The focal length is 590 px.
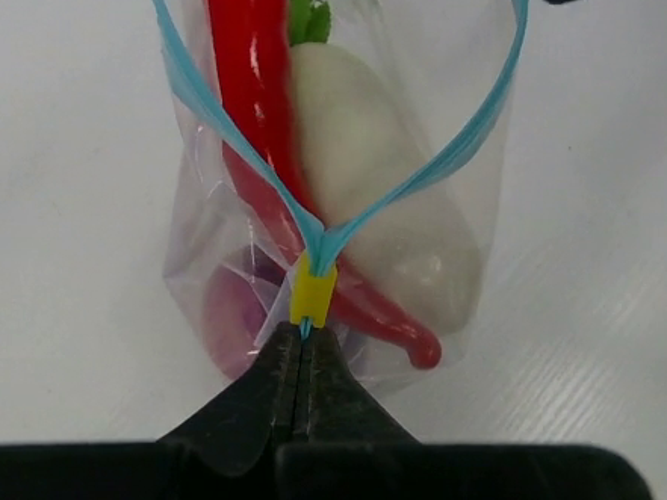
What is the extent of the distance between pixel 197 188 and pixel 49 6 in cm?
15.7

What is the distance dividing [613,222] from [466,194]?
0.268ft

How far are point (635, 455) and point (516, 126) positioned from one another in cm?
18.6

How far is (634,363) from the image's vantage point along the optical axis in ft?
0.987

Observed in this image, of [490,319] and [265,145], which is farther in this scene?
[490,319]

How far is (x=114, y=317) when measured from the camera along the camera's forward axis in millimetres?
302

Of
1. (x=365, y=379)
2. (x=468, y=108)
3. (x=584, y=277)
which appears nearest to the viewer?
(x=365, y=379)

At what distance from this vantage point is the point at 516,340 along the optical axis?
303 mm

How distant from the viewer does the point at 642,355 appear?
0.991ft

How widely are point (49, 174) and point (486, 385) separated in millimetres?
260

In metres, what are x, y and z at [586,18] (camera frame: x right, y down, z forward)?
(0.155, -0.142, 0.366)

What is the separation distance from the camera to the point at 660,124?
1.131 ft

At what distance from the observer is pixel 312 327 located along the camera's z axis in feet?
0.446

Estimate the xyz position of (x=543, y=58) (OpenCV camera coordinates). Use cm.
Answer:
(12.6, -11.5, 35.7)

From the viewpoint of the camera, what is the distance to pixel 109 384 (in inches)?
11.46

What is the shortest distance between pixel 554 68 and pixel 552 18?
3.5cm

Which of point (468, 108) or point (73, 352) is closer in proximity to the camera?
point (73, 352)

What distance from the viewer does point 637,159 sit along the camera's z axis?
1.107ft

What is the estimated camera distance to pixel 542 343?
11.92 inches

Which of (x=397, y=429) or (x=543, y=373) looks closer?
(x=397, y=429)

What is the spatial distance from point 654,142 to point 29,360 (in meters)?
0.360

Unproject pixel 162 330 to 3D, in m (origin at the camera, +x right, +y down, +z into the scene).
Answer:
(-0.087, 0.041, 0.300)

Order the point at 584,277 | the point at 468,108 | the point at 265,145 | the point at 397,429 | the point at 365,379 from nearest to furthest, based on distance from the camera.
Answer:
the point at 397,429, the point at 265,145, the point at 365,379, the point at 584,277, the point at 468,108
